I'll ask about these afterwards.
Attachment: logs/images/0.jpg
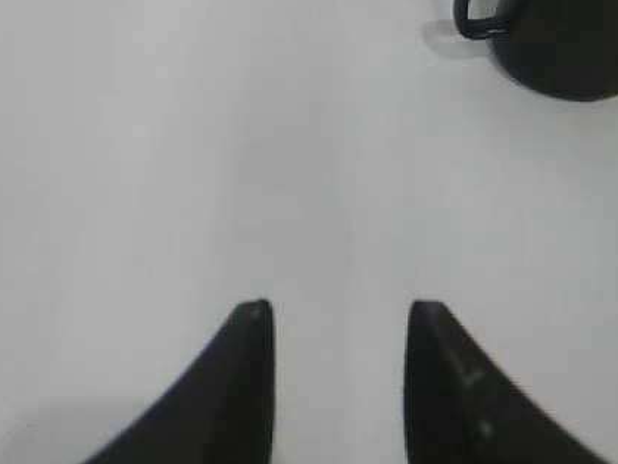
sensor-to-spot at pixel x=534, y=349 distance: 12.0 inches.
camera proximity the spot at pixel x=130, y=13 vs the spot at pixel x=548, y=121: The spot at pixel x=548, y=121.
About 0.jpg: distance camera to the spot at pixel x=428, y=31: 17.0 inches.
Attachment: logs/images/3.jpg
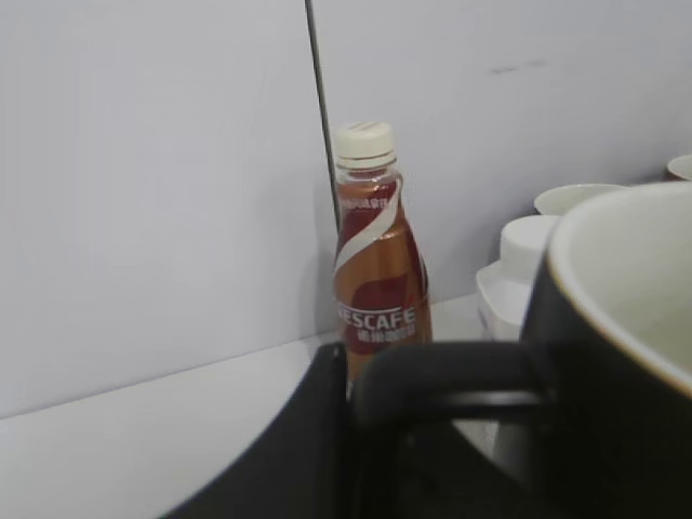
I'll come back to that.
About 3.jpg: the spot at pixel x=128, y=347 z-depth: 13.9 inches.
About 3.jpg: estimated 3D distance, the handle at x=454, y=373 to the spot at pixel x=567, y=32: 14.0 inches.
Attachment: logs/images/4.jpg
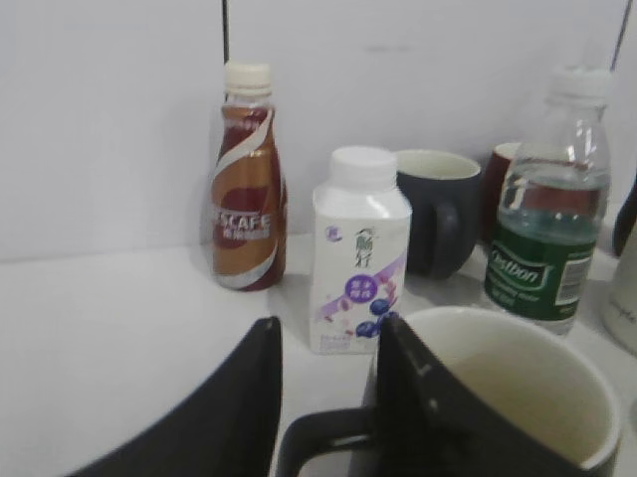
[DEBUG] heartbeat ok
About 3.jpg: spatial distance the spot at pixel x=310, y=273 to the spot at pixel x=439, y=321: 4.1 inches.
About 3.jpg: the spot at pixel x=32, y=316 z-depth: 12.9 inches.
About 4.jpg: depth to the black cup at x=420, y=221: 14.5 inches.
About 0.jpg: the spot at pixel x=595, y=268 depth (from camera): 12.9 inches.
